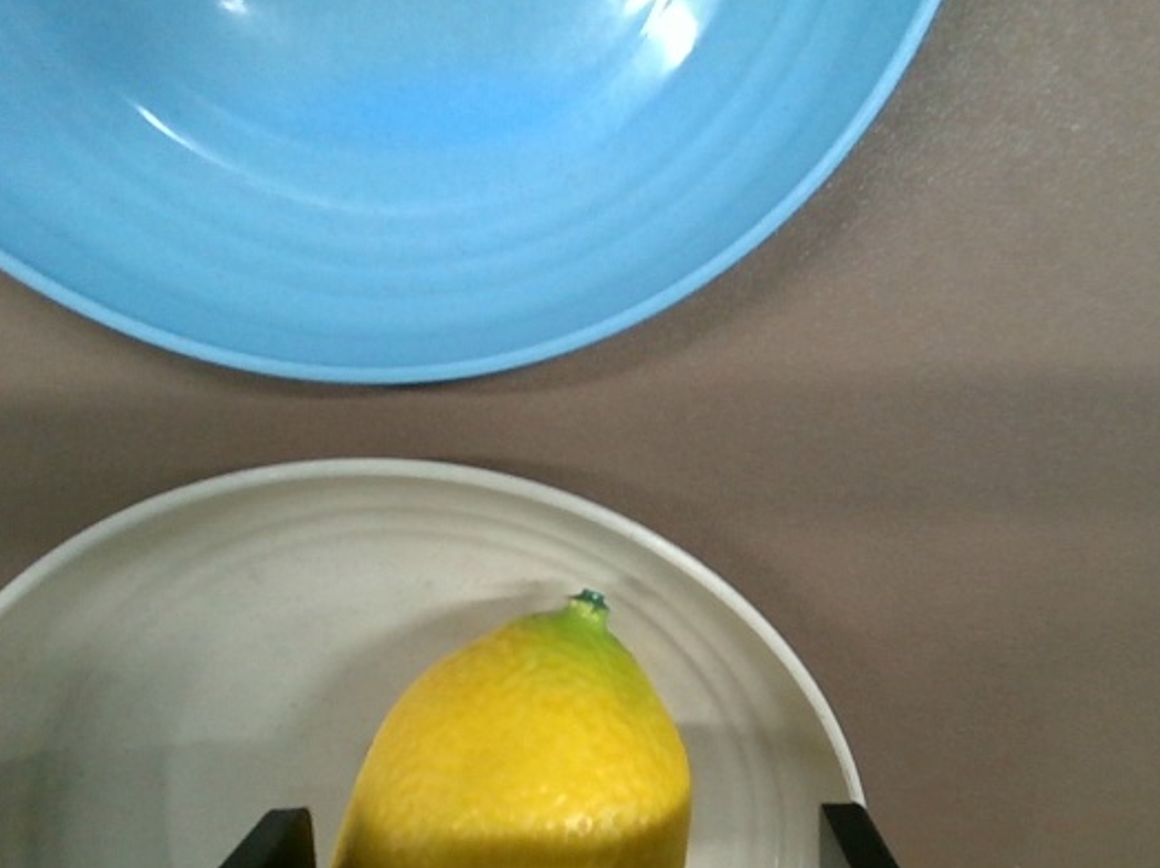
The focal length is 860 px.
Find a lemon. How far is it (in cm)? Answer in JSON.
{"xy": [515, 849], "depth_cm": 12.8}
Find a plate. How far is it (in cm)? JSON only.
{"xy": [177, 617], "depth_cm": 16.5}
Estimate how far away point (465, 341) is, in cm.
14.5
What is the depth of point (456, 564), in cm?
16.6
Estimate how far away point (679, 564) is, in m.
0.15
